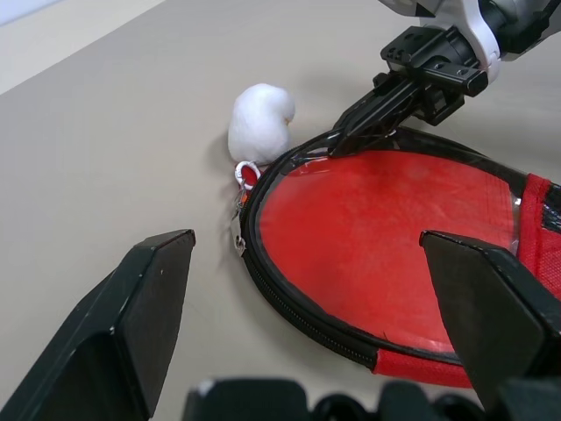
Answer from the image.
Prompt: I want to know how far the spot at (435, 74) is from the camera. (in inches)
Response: It's 8.1 inches away.

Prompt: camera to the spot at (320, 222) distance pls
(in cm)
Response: It's roughly 21.2 centimeters from the lens.

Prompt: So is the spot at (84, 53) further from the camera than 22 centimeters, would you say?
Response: Yes.

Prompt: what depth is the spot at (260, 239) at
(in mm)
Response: Looks like 204 millimeters.

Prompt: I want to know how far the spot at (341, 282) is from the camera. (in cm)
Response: Roughly 18.4 centimeters from the viewpoint.

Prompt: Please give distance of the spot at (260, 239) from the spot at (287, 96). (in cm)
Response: Close to 11.8 centimeters.

